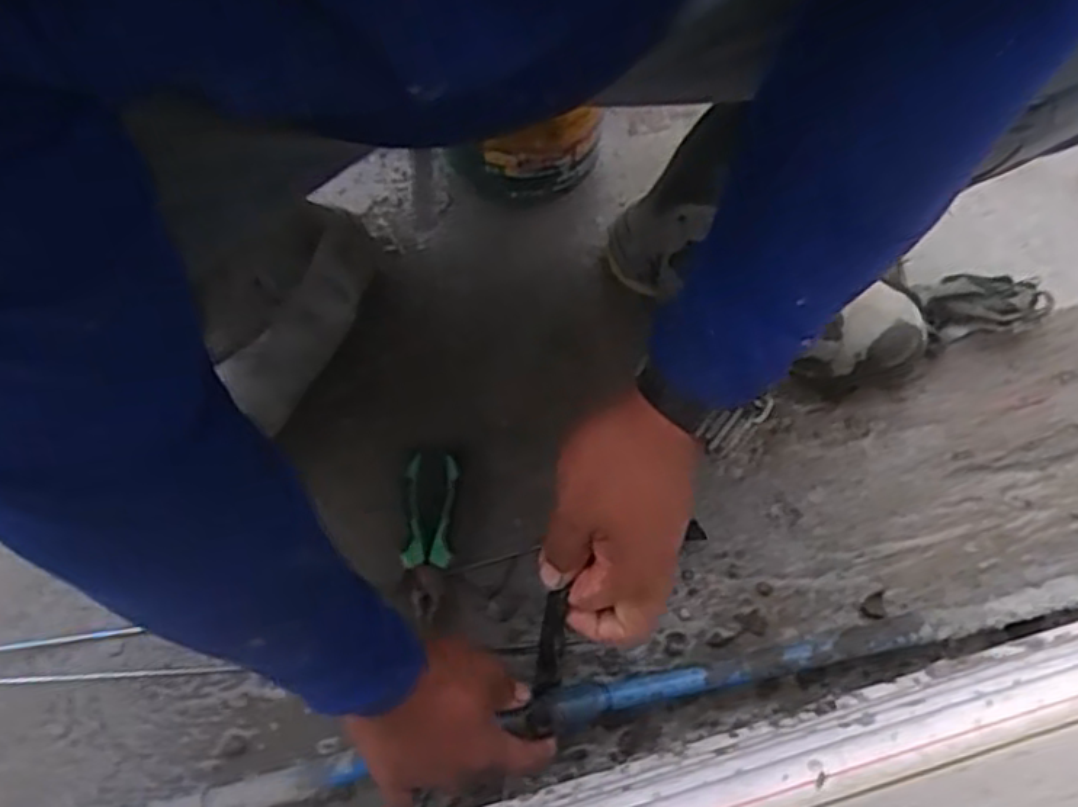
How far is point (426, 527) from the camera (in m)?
0.73
